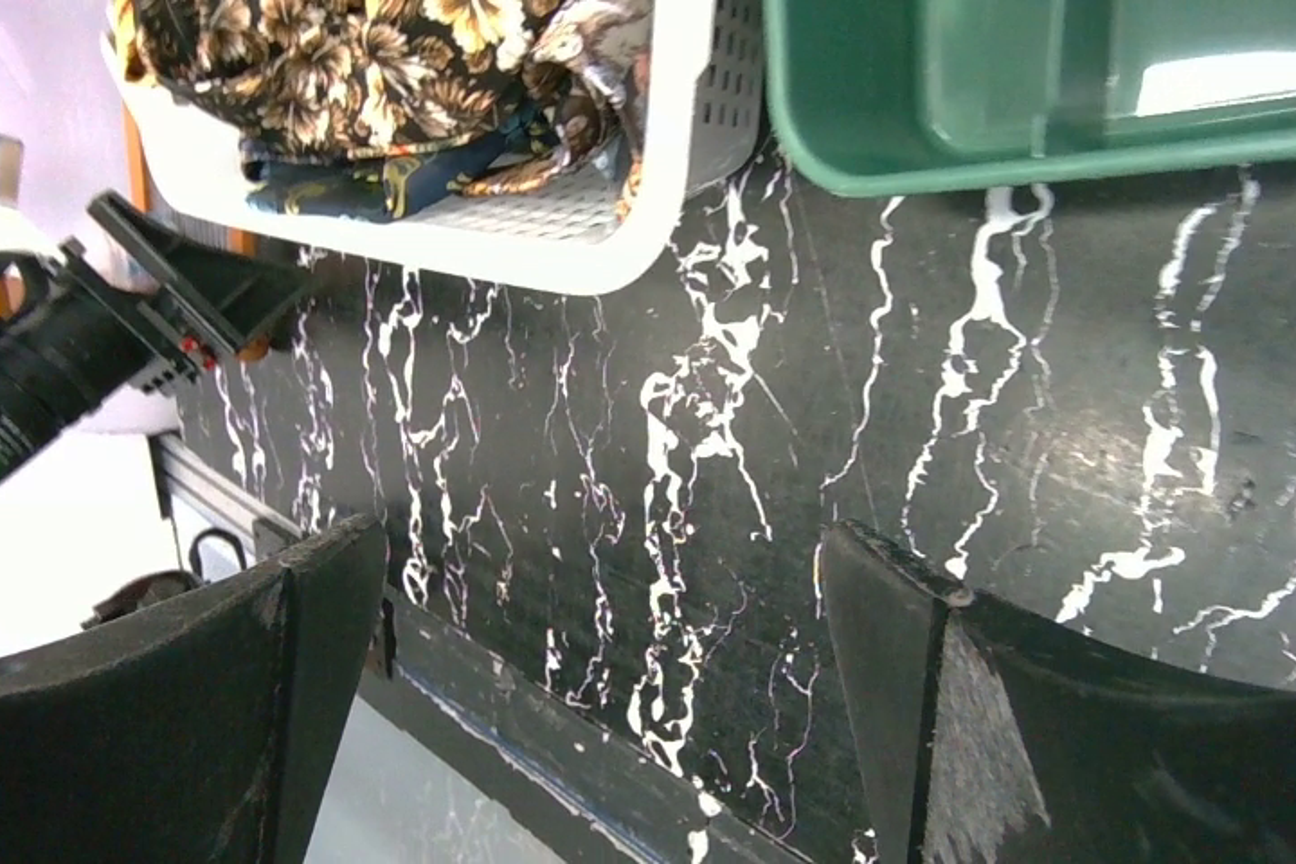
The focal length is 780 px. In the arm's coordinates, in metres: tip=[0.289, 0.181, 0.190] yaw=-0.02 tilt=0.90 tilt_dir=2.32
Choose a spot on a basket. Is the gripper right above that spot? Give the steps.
Basket: pixel (546, 242)
Spot straight below the gripper: (935, 385)
Offset right in the image ~ -0.093 m
Offset up in the image ~ 0.050 m
Image right, in the arm's axes = (cos(yaw), sin(yaw)) = (cos(-0.02), sin(-0.02)) = (1.000, -0.020)
Image up, in the arm's axes = (-sin(yaw), cos(yaw)) = (0.020, 1.000)
Move = offset right * image right + offset up * image up = -0.093 * (1.000, -0.020) + 0.050 * (0.020, 1.000) = (-0.092, 0.052) m
New position = tip + move = (0.289, 0.181) + (-0.092, 0.052) = (0.197, 0.233) m
Length of the move = sqrt((-0.092)**2 + 0.052**2) = 0.106 m
Lined up (within 0.02 m)? 0.106 >= 0.02, so no
